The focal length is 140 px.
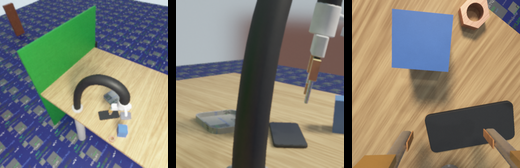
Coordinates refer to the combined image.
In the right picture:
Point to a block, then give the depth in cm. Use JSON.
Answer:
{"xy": [421, 40], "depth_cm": 14.2}

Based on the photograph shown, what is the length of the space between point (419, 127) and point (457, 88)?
10.0cm

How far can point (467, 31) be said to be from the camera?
0.220m

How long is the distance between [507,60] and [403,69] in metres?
0.176

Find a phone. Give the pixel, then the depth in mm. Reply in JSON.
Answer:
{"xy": [469, 125], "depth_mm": 247}

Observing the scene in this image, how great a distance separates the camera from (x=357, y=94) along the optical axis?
9.59 inches

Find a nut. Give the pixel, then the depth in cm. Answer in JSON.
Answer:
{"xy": [481, 10], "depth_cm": 20.2}

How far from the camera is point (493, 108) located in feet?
0.787

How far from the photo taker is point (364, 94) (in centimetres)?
24.4

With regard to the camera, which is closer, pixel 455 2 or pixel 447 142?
pixel 455 2

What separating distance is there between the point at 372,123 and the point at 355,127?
3.0cm

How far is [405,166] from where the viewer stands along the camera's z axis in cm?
27.5

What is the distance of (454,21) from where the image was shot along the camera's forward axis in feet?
0.713

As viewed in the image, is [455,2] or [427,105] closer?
[455,2]

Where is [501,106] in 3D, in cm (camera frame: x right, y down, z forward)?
(11.5, 4.0, 23.9)

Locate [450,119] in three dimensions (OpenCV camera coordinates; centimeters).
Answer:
(2.5, 6.2, 24.4)

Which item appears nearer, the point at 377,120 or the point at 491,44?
the point at 491,44

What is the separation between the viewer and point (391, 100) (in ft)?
0.806

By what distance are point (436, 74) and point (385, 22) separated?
0.112 meters

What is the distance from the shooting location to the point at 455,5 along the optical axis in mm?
212
